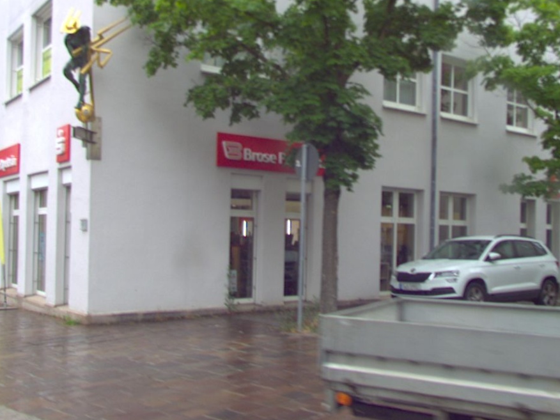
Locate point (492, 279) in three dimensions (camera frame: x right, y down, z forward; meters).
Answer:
(4.15, 1.32, 12.56)

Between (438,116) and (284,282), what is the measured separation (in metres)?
6.26

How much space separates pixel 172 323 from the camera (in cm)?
1176

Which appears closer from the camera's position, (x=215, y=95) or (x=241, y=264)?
(x=215, y=95)

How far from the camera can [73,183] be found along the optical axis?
38.0ft

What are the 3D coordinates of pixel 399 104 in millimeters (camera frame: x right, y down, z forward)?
(2953, -2548, 16007)

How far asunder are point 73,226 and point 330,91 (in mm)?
5783

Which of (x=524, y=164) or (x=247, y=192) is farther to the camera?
(x=524, y=164)

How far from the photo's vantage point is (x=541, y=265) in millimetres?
13695

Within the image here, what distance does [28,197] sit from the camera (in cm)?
1399

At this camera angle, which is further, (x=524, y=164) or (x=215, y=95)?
(x=524, y=164)

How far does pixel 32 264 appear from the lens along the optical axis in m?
14.0

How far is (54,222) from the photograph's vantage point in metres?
12.4

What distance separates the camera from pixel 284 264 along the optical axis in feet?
43.8

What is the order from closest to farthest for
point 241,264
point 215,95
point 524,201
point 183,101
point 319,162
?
point 319,162, point 215,95, point 183,101, point 241,264, point 524,201

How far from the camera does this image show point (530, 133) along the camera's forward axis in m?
19.5

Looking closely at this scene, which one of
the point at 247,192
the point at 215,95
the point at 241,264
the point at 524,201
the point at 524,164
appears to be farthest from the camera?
the point at 524,201

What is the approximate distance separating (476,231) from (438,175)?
2.21m

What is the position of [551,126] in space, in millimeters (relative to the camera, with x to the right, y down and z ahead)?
(7546, -2238, 18054)

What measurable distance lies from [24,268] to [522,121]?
14.7m

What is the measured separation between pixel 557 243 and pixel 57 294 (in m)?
15.2

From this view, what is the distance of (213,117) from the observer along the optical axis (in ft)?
34.6

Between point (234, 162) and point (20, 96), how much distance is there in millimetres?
6672
